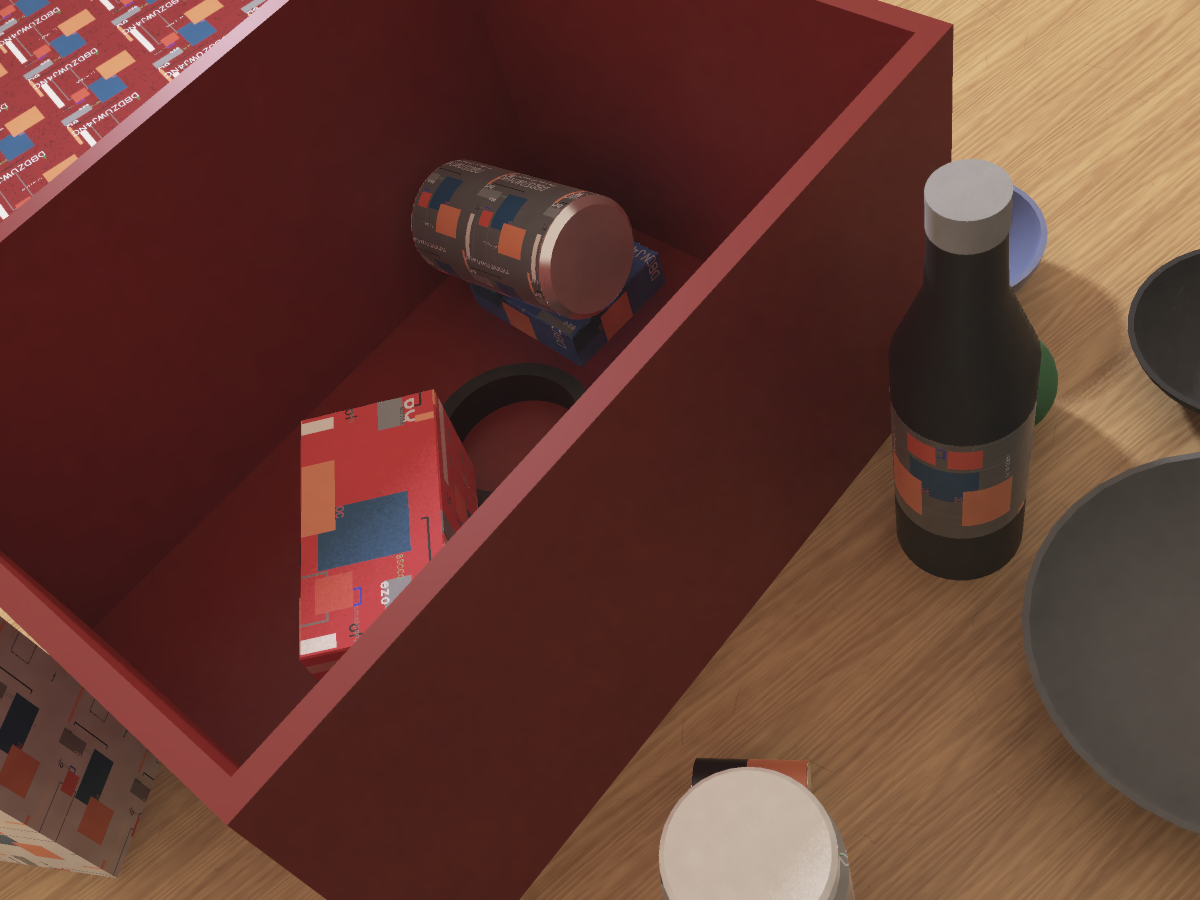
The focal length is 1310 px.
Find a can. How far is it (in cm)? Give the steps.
Pixel: (524, 237)
Edge pixels: (506, 295), (537, 178)
Apparent span = sqrt((537 - 506)**2 + (295 - 178)**2) = 121 px
Actual span ~ 6.4 cm
Depth = focal length * actual span / apparent span = 1310 * 6.4 / 121 = 69.3 cm
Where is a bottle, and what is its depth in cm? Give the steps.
Pixel: (963, 384)
Edge pixels: (889, 362), (1038, 377)
Apparent span = sqrt((1038 - 889)**2 + (377 - 362)**2) = 150 px
Actual span ~ 5.8 cm
Depth = focal length * actual span / apparent span = 1310 * 5.8 / 150 = 50.7 cm
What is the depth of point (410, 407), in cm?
62.9
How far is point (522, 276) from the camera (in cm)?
67.7
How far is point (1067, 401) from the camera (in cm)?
67.0
